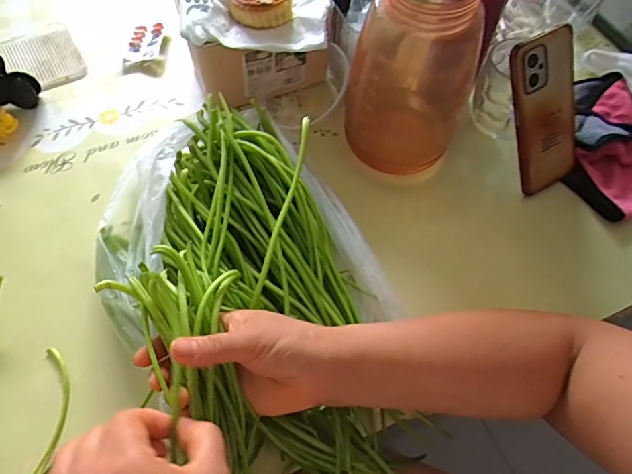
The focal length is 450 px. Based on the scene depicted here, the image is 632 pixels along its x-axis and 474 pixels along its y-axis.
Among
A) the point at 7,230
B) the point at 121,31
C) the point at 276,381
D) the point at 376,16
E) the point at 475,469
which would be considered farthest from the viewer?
the point at 475,469

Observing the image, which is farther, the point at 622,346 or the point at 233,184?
the point at 233,184

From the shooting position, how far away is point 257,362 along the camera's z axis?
313mm

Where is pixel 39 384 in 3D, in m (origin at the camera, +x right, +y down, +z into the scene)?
(-0.240, 0.128, 0.395)

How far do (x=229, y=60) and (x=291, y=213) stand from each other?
0.203 metres

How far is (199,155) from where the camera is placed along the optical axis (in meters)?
0.447

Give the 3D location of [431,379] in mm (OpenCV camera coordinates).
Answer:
(86, 107, 337)

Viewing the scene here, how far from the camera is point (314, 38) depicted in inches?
18.34

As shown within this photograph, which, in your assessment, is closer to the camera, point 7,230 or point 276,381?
point 276,381

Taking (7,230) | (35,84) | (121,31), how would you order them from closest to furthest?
(7,230) → (35,84) → (121,31)

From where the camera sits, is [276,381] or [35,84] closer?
[276,381]

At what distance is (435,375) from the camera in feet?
1.100

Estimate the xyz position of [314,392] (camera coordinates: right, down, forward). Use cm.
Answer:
(-0.1, 11.4, 33.1)

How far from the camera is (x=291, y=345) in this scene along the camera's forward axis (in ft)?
1.034

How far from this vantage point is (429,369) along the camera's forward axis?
1.097ft

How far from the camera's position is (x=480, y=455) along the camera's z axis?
2.685 ft

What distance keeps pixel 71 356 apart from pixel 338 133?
36.4 cm

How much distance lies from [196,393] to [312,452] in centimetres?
10.0

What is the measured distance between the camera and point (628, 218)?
494 millimetres

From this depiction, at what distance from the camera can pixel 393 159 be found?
480 mm

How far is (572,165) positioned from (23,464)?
0.605 metres

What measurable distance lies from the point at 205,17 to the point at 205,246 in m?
0.244

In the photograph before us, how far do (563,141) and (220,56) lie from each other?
38.7 cm
